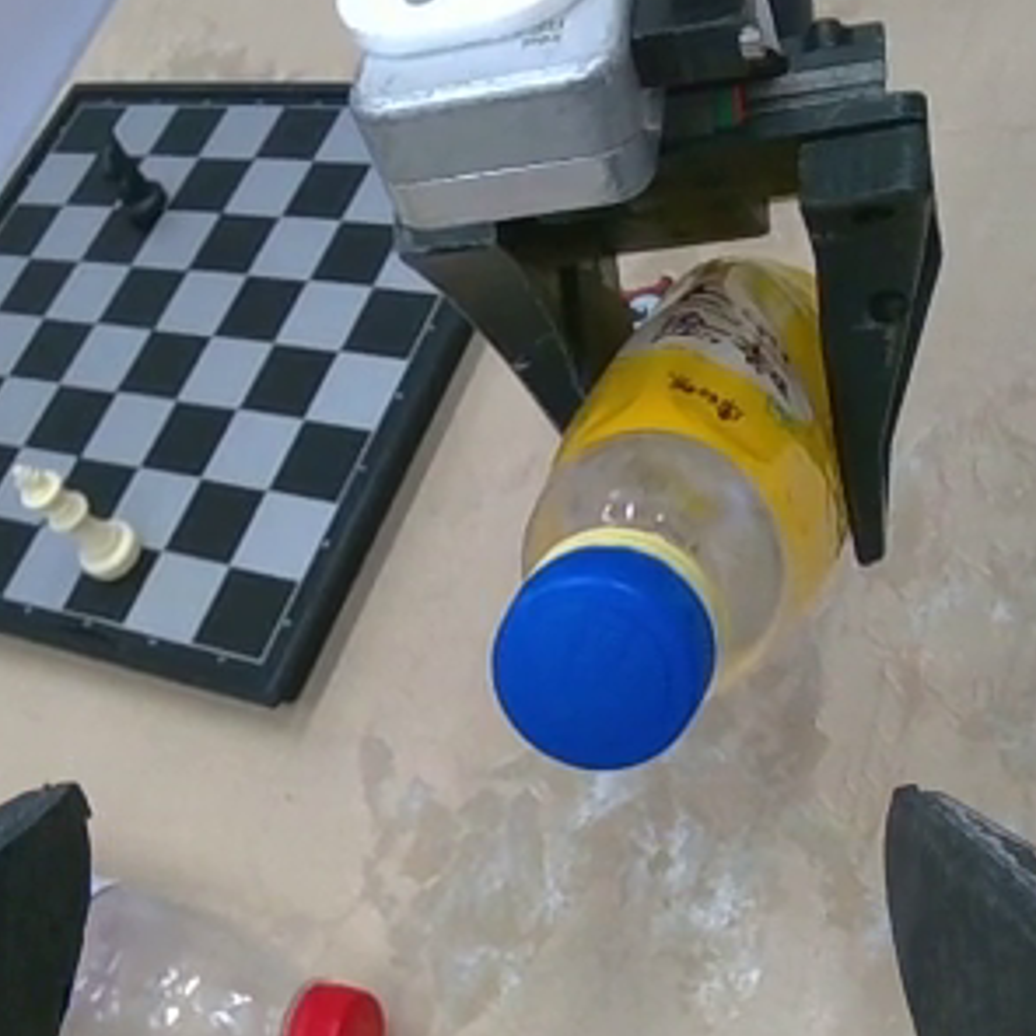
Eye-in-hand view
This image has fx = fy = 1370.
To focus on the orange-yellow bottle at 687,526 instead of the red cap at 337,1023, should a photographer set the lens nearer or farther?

nearer

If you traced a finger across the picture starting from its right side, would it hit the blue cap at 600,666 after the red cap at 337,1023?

no

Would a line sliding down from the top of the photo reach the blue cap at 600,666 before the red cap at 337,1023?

yes

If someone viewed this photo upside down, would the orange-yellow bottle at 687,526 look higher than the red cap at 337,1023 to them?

no

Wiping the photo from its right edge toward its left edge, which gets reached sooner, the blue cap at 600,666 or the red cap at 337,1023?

the blue cap

